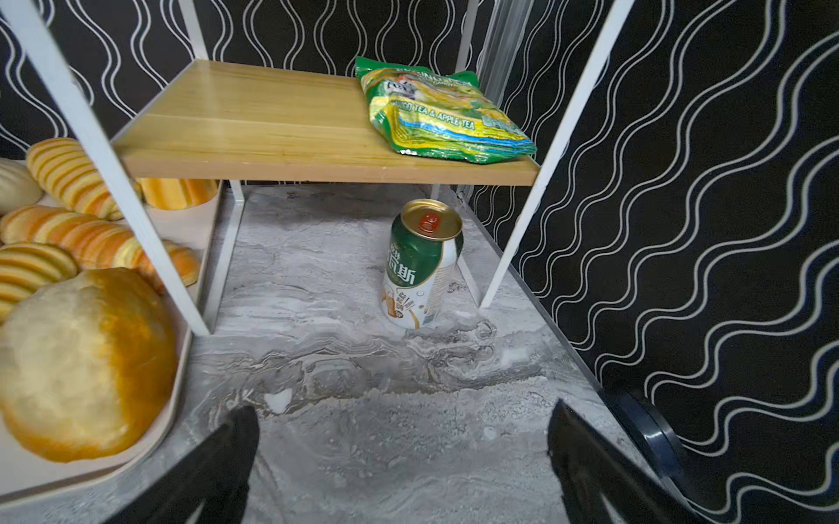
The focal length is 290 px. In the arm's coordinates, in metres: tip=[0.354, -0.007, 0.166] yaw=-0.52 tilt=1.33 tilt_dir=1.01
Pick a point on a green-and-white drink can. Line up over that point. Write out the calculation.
Green-and-white drink can: pixel (420, 267)
Spot straight below the gripper: (366, 522)
Offset right in the picture ≈ 0.025 m
Offset up in the picture ≈ 0.139 m
Picture right, in the arm's axes = (cos(yaw), sin(yaw)) = (cos(-0.52), sin(-0.52)) = (0.868, -0.497)
Picture up, in the arm's axes = (-sin(yaw), cos(yaw)) = (0.497, 0.868)
Move = offset right × picture right + offset up × picture up = 0.025 × (0.868, -0.497) + 0.139 × (0.497, 0.868) = (0.091, 0.108) m
Goal = tip + move = (0.354, -0.007) + (0.091, 0.108) = (0.445, 0.101) m
Distance to move = √(0.091² + 0.108²) = 0.141 m
Lined up already (within 0.02 m)? 0.141 ≥ 0.02, so no
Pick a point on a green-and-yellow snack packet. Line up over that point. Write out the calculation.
Green-and-yellow snack packet: pixel (445, 114)
Spot straight below the gripper: (366, 522)
Offset right in the picture ≈ 0.027 m
Offset up in the picture ≈ 0.186 m
Picture right, in the arm's axes = (cos(yaw), sin(yaw)) = (cos(-0.52), sin(-0.52)) = (0.868, -0.497)
Picture up, in the arm's axes = (-sin(yaw), cos(yaw)) = (0.497, 0.868)
Move = offset right × picture right + offset up × picture up = 0.027 × (0.868, -0.497) + 0.186 × (0.497, 0.868) = (0.116, 0.148) m
Goal = tip + move = (0.354, -0.007) + (0.116, 0.148) = (0.470, 0.141) m
Distance to move = √(0.116² + 0.148²) = 0.188 m
Lined up already (within 0.02 m)? 0.188 ≥ 0.02, so no
